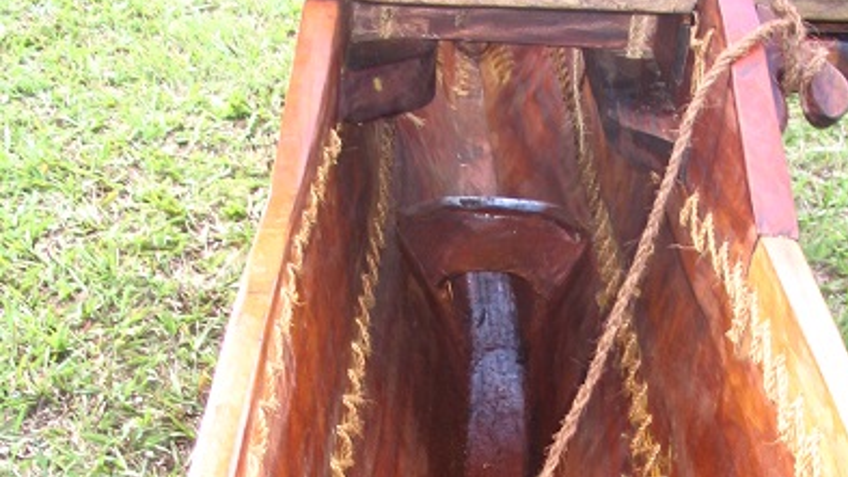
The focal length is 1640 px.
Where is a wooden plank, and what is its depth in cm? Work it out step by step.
Position in the image: (505, 26)
Opposite edges: (352, 20), (654, 33)
Apparent size = sqrt((654 - 352)**2 + (33 - 20)**2) = 302 px
Actual size ~ 35.3 cm
Distance = focal length * actual size / apparent size = 1640 * 35.3 / 302 = 191.7 cm
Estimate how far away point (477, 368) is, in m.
2.431
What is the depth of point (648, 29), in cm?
191.1
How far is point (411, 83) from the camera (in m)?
2.092
